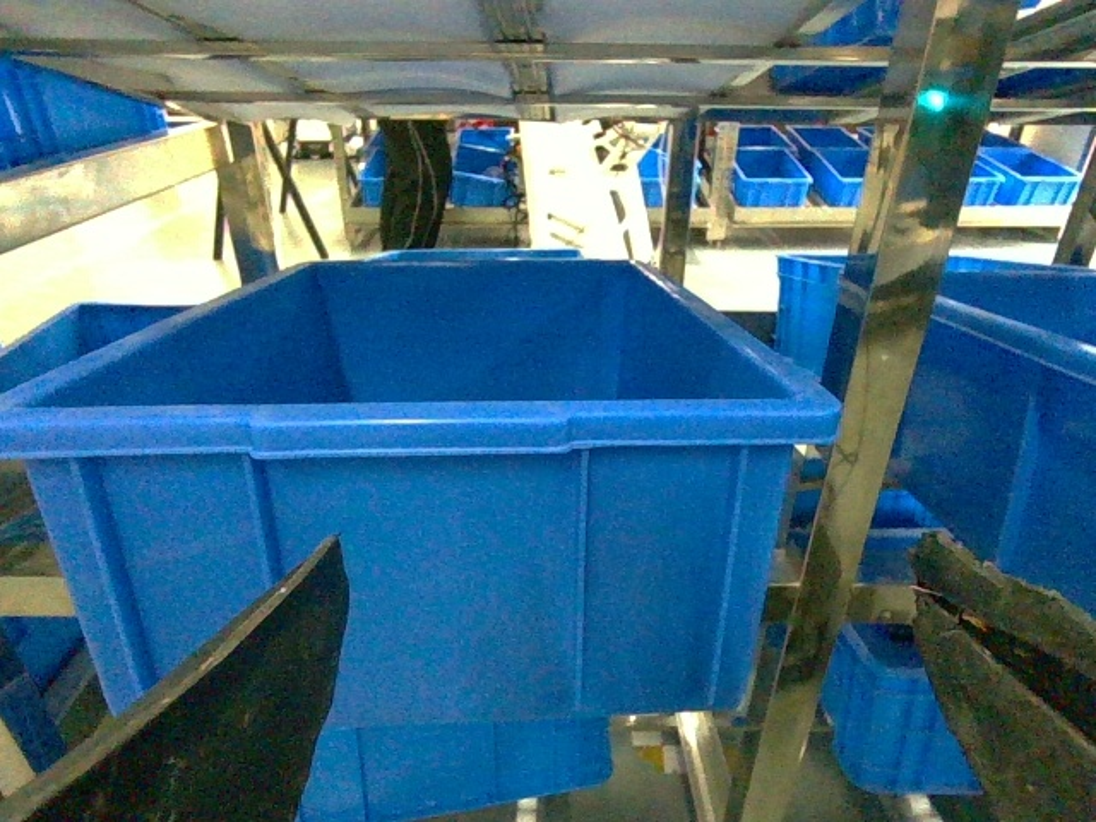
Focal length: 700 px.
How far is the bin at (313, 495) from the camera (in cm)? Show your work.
Physical size ≈ 30.1 cm
Edges: (39, 498), (782, 490)
Apparent size = √((782 - 39)² + (498 - 490)²) = 743 px
Distance from the camera = focal length · physical size / apparent size = 700 · 30.1 / 743 = 28.4 cm
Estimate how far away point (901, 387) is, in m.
0.399
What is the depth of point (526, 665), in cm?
32.4
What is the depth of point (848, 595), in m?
0.475
